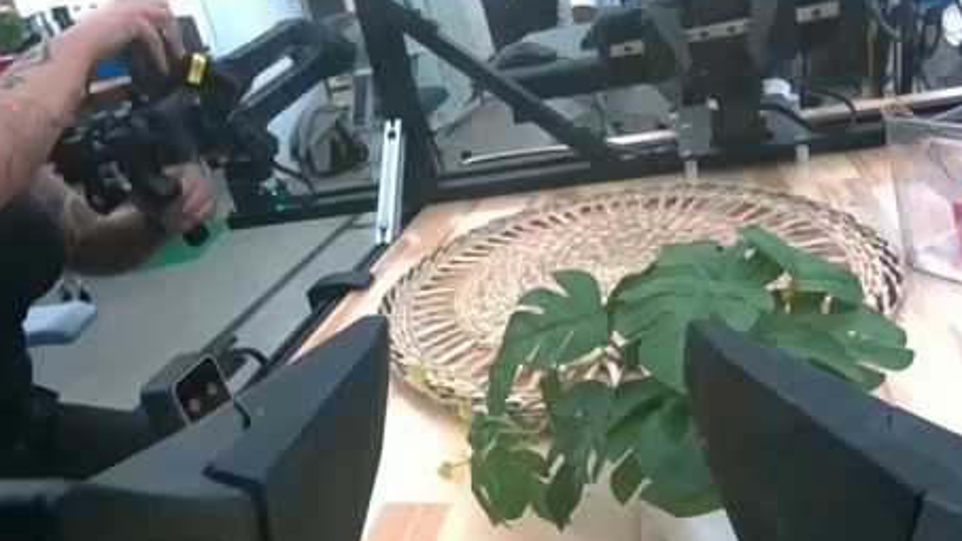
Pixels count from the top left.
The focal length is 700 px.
State the lateral offset of the potted plant at (761, 285) with respect to the gripper tips. Report lengths in mm. Use signs: + is right.
=> 87
how much further does the gripper need to advance to be level with the potted plant at (761, 285)
Report lengths in mm.
=> 118
